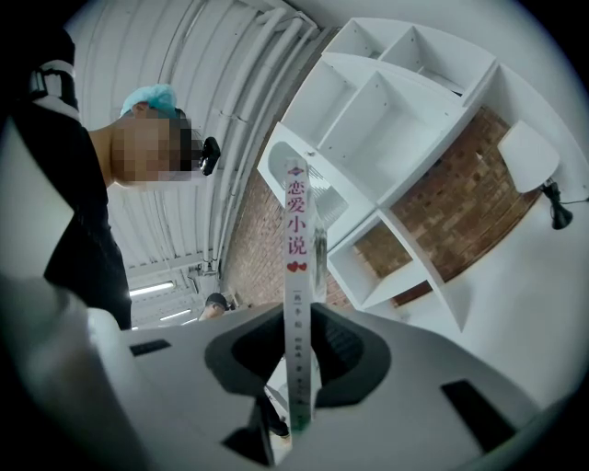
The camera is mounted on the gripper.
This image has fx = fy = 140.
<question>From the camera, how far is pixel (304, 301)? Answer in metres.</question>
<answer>0.08 metres</answer>
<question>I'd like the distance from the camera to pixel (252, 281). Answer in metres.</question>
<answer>1.84 metres</answer>
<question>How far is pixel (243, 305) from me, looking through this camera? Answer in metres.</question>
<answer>2.10 metres</answer>
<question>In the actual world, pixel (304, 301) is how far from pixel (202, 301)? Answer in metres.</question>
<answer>6.04 metres</answer>
